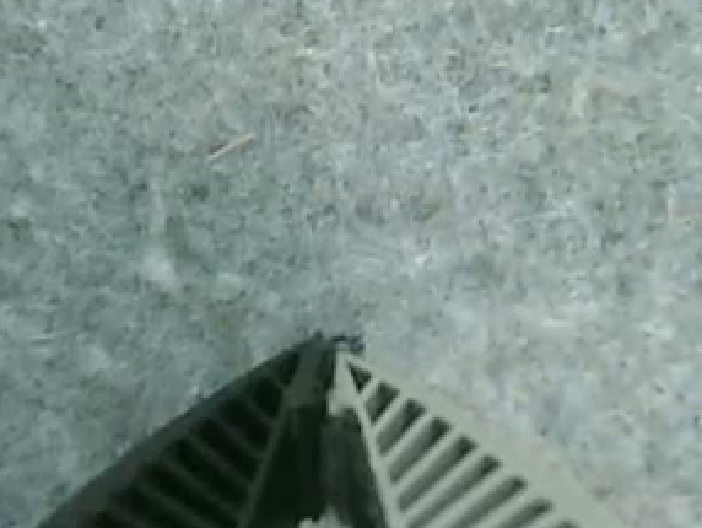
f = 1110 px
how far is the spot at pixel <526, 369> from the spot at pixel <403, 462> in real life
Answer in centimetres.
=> approximately 3.6 centimetres
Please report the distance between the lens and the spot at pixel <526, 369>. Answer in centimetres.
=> approximately 13.5 centimetres
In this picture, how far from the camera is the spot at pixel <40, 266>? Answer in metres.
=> approximately 0.139 metres
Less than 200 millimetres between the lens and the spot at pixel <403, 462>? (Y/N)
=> Y
